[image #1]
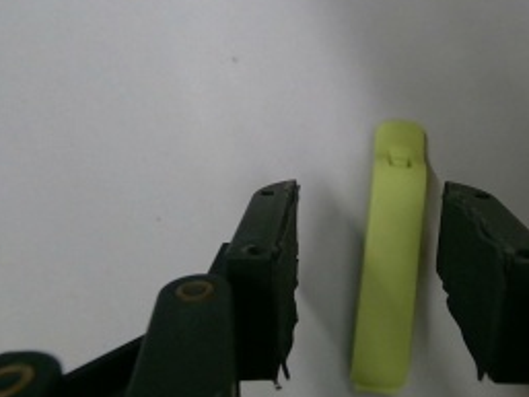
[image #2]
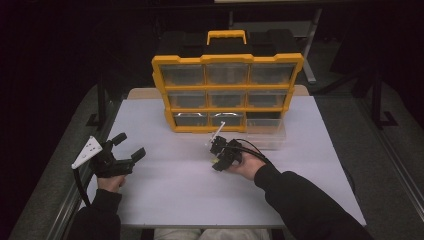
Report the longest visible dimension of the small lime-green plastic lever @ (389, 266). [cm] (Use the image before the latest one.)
6.8 cm.
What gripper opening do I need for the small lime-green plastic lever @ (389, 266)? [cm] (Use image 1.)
1.4 cm.
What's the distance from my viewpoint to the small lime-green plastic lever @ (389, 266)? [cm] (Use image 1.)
10.6 cm.
